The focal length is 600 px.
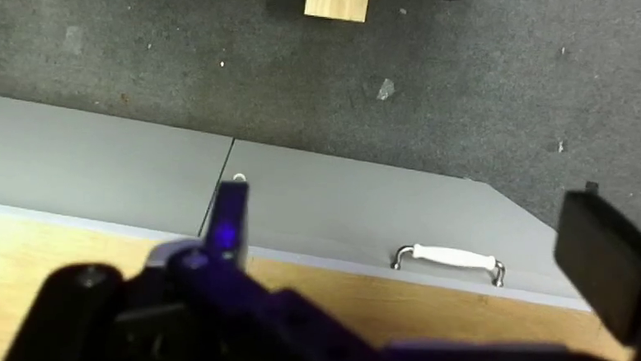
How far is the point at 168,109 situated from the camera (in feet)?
4.615

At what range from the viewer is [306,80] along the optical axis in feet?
4.663

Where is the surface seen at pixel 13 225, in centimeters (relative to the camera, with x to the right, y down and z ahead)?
(-32.1, 4.7, 61.3)

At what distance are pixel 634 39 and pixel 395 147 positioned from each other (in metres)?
0.610

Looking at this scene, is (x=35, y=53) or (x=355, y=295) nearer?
(x=355, y=295)

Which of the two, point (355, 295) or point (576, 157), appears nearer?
point (355, 295)

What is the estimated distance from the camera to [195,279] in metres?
0.116

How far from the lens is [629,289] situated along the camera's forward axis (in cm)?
13.4

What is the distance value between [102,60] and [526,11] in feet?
3.257

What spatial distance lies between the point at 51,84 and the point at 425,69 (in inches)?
34.70

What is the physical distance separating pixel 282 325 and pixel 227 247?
0.144ft

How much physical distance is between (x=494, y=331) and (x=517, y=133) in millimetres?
910

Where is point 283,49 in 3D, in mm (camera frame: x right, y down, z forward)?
(-89, -308, 1401)

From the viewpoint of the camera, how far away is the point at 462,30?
56.16 inches

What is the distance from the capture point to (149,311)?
112 millimetres

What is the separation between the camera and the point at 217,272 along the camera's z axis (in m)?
0.121

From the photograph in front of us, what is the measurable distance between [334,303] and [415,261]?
133 millimetres

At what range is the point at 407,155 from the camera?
147.8 cm

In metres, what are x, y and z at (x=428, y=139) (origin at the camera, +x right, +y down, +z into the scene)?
(0.257, -0.099, 1.475)

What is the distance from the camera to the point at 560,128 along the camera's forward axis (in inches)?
58.95
